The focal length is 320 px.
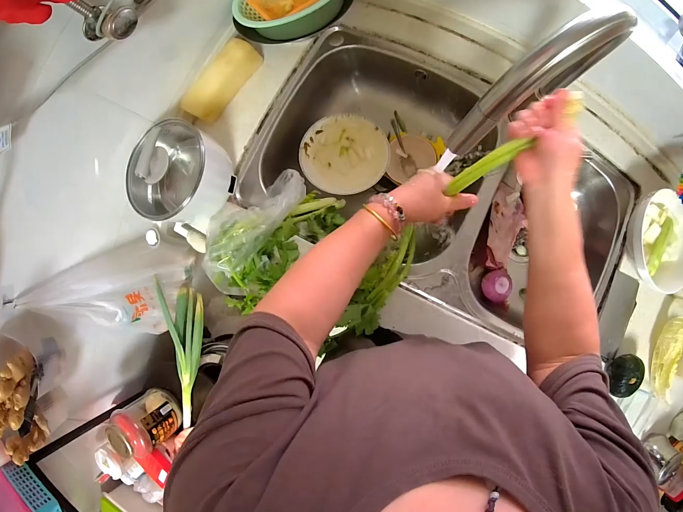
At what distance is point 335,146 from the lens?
0.669m

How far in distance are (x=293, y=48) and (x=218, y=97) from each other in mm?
181

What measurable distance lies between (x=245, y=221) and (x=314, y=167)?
8.70 inches

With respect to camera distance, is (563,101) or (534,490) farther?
(563,101)

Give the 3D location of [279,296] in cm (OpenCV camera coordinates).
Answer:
(-6.5, 4.2, 33.0)

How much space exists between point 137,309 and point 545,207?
2.230ft

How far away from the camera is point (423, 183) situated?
391 millimetres

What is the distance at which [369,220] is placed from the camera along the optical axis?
376 mm

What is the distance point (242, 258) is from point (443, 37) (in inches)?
22.53

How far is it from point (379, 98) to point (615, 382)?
83.0 cm

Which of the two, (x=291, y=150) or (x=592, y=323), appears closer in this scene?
(x=592, y=323)

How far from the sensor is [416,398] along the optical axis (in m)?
0.241

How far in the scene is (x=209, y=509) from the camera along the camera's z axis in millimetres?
137

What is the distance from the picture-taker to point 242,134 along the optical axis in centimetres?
55.9

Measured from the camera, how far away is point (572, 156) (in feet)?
0.851

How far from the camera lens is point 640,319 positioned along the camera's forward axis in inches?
18.02

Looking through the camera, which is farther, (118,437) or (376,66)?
(376,66)

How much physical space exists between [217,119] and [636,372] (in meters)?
0.984

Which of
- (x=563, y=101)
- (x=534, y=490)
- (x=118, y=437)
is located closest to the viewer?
(x=534, y=490)

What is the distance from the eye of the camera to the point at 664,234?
15.36 inches

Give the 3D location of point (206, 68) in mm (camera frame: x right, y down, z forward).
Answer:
(-265, -355, 496)

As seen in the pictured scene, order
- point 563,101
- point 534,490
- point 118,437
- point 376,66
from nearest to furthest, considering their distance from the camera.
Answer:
1. point 534,490
2. point 563,101
3. point 118,437
4. point 376,66

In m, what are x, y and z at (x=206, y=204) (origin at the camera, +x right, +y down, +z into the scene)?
(-0.257, -0.097, 0.563)
